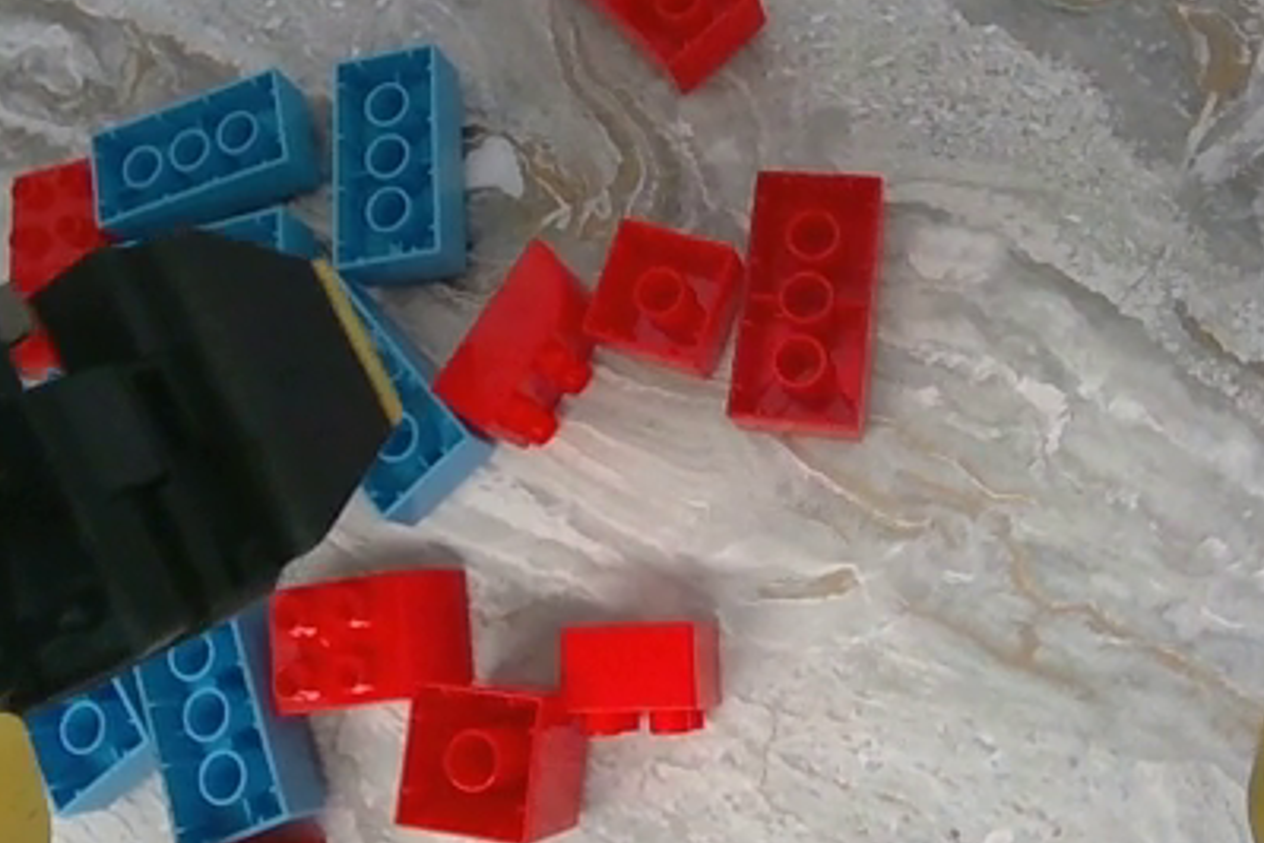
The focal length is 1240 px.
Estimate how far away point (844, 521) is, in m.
0.31
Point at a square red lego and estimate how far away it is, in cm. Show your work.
Pixel: (670, 289)
Endpoints: (604, 274), (733, 317)
Size in the image = √((733 - 604)² + (317 - 274)²) = 136 px
Real size ≈ 3.5 cm
Depth = focal length · real size / size in the image = 1240 · 3.5 / 136 = 31.9 cm
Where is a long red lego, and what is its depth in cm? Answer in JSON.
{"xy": [689, 7], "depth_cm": 34.4}
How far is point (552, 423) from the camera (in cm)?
32.6
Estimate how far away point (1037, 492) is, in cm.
29.8
